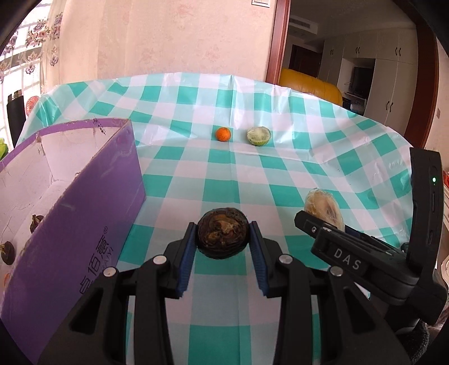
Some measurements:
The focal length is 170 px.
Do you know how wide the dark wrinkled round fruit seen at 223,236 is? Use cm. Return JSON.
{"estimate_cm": 3.5}
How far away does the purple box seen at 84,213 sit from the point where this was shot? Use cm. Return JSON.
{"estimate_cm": 9.6}
